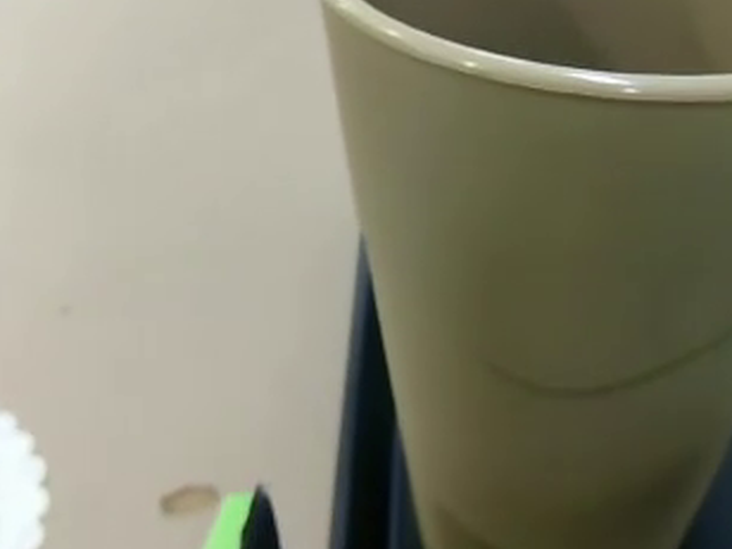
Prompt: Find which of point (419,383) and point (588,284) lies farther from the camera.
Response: point (419,383)

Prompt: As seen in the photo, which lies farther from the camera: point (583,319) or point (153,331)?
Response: point (153,331)

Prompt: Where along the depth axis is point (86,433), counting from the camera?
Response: 10 inches

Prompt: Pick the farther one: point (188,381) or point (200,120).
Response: point (200,120)

